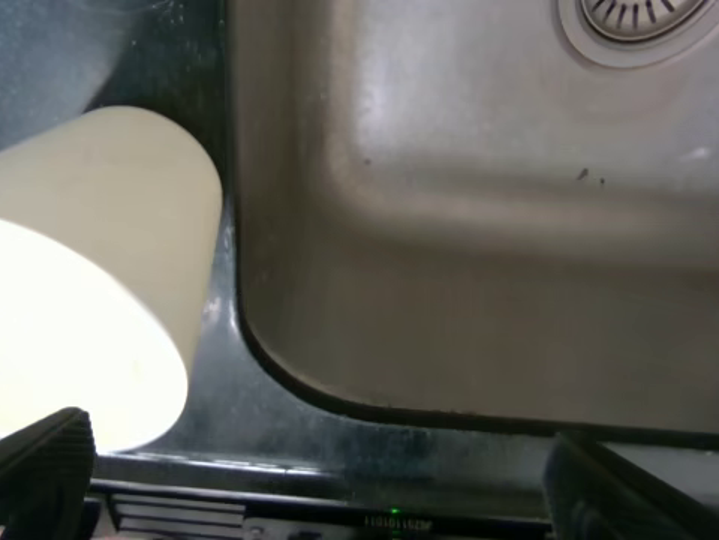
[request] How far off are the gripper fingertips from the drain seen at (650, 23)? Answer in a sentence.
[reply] The separation between the fingertips and the drain seen at (650, 23) measures 0.327 m.
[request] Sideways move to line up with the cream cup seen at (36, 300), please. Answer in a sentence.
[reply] Laterally, the cream cup seen at (36, 300) lies away from the gripper tips by 0.062 m left.
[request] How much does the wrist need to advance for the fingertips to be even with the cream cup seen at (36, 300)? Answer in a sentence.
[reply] Ignoring sideways offset, the cream cup seen at (36, 300) is ahead of the fingertips along the approach axis by 0.014 m.
